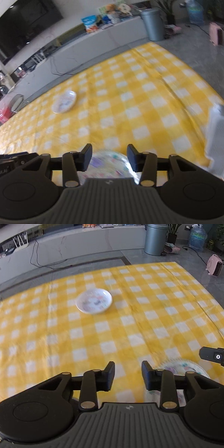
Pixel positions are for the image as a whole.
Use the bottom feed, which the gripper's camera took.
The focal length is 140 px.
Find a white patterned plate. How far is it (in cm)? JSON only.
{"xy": [94, 303], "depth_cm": 36.2}
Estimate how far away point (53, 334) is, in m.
0.302
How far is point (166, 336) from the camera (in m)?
0.319
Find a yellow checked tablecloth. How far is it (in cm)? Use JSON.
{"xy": [147, 322], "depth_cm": 33.9}
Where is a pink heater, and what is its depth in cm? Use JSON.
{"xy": [214, 265], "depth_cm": 120.4}
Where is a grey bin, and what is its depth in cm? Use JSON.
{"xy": [155, 238], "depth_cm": 127.4}
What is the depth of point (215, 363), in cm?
28.1
